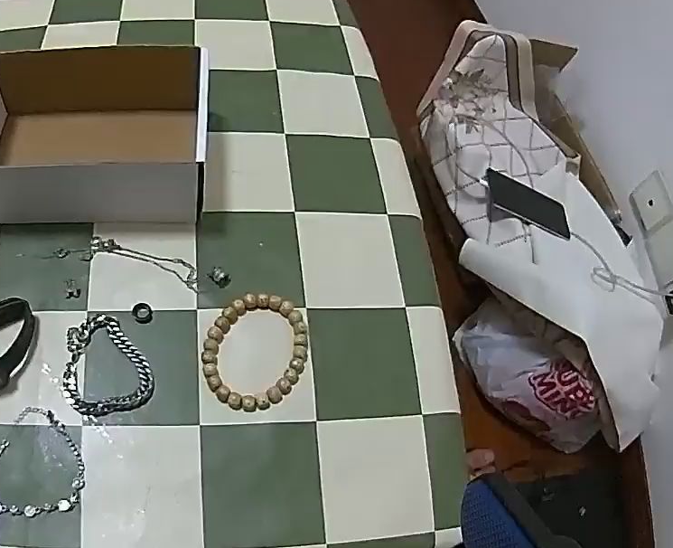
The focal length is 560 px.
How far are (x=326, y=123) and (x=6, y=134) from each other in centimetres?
27.2

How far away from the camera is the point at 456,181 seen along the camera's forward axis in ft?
2.75

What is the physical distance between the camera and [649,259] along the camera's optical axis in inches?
32.29

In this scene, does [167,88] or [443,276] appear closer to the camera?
[167,88]

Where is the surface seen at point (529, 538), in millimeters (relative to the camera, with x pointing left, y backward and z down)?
(-35, -85, 44)

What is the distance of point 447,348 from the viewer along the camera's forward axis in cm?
40.1

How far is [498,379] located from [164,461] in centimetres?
59.5

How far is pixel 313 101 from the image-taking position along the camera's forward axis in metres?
0.48

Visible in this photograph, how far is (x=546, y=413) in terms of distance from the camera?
2.454 feet

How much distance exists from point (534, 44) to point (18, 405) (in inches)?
35.29

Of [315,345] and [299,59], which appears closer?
[315,345]

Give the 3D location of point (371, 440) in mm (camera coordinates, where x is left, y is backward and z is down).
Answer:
(-25, -353, 108)

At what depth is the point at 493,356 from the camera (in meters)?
0.81

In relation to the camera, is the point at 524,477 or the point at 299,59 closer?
the point at 299,59

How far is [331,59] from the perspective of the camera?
51.5 cm

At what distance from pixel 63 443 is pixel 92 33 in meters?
0.39

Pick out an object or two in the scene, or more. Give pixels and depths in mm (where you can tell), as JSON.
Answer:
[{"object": "small table", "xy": [303, 497], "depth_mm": 325}, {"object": "slim silver bracelet", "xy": [42, 463]}, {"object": "open cardboard box", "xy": [88, 191], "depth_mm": 344}, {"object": "empty box", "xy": [88, 145], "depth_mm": 405}, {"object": "thin chain necklace", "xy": [141, 254]}, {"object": "chunky silver chain bracelet", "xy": [108, 367]}]

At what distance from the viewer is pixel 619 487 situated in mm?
837
